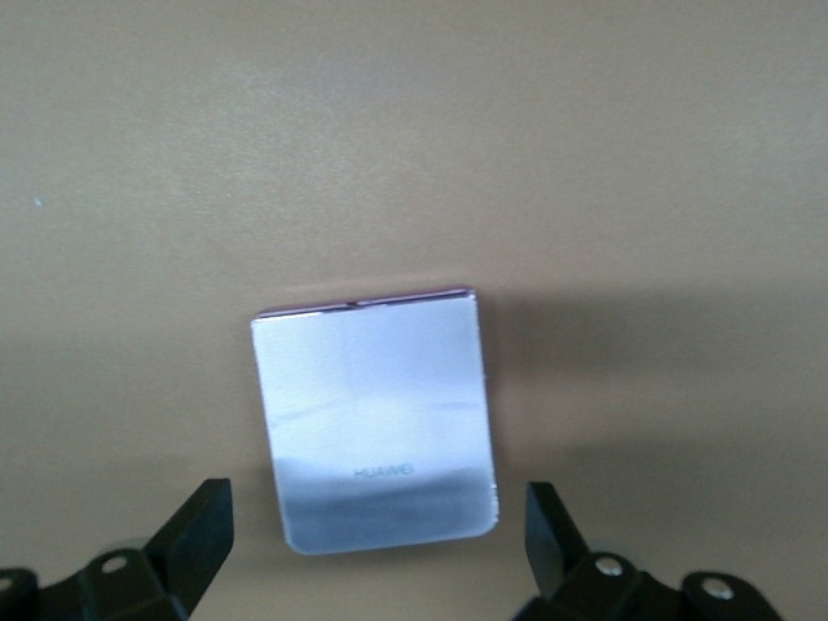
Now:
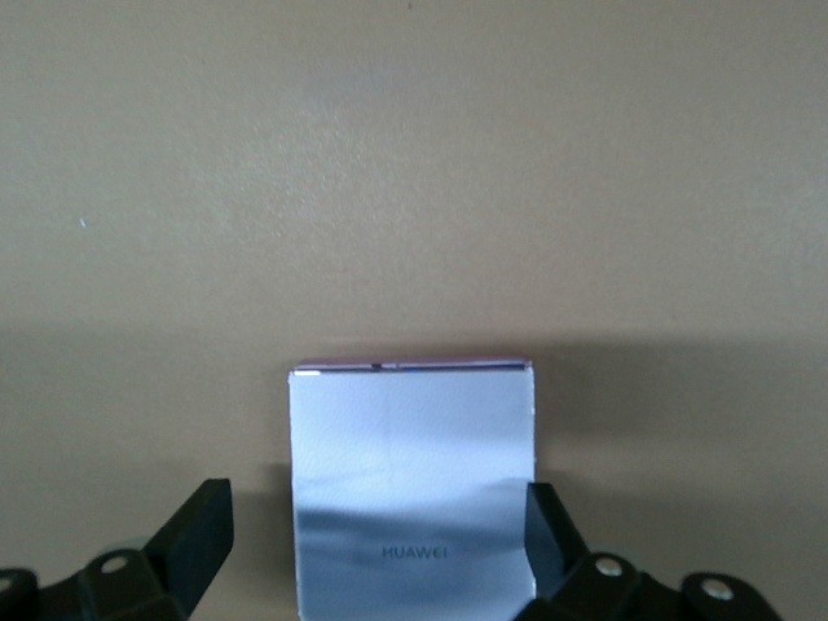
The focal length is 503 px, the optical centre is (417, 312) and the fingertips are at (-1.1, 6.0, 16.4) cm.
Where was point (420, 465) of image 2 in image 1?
[380, 392]
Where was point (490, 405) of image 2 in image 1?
[439, 331]
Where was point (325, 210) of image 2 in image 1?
[269, 167]
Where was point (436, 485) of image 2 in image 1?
[397, 410]
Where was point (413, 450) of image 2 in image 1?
[372, 380]
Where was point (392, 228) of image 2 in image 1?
[335, 178]
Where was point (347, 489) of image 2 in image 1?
[316, 421]
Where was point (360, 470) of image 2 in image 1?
[326, 402]
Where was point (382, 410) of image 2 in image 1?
[340, 346]
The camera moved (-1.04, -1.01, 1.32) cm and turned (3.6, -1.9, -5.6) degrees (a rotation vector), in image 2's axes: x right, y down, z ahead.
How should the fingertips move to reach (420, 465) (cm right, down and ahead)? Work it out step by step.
Match in image 1: (380, 392)
Lens distortion: small
Without the rotation = (380, 392) rotated by (-3.6, 1.9, 5.6) degrees = (387, 421)
Disparity in y = 421 - 465 = -44 px
Pixels from centre = 421 - 312 = 109 px
Depth = (focal length * move down - pixels from centre * move ahead) / disparity = (503 * (-1.01) - 109 * 1.32) / (-44) = (-508.03 - 143.88) / (-44) = -651.91 / (-44) = 14.8 cm
Right of the camera = (x - centre x) * depth / focal length = (420 - 417) * 14.8 / 503 = 0.1 cm
Down from the camera = (y - centre y) * depth / focal length = (465 - 312) * 14.8 / 503 = 4.5 cm
From the fingertips = (right, down, depth) - fingertips = (0.1, 4.5, 14.8) - (-1.1, 6.0, 16.4) = (1.2, -1.5, -1.6) cm
If I closed now, would that point be between the fingertips? maybe
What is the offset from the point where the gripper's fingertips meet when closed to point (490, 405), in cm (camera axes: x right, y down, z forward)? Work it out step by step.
Match in image 1: (439, 331)
Lens distortion: small
Without the rotation = (439, 331) rotated by (-3.6, 1.9, 5.6) degrees = (452, 366)
Disparity in y = 366 - 405 = -39 px
Pixels from centre = 366 - 312 = 54 px
Depth = (focal length * move down - pixels from centre * move ahead) / disparity = (503 * (-1.01) - 54 * 1.32) / (-39) = (-508.03 - 71.28) / (-39) = -579.31 / (-39) = 14.9 cm
Right of the camera = (x - centre x) * depth / focal length = (490 - 417) * 14.9 / 503 = 2.2 cm
Down from the camera = (y - centre y) * depth / focal length = (405 - 312) * 14.9 / 503 = 2.8 cm
From the fingertips = (right, down, depth) - fingertips = (2.2, 2.8, 14.9) - (-1.1, 6.0, 16.4) = (3.3, -3.2, -1.5) cm
If I closed now, would that point be between the fingertips? no
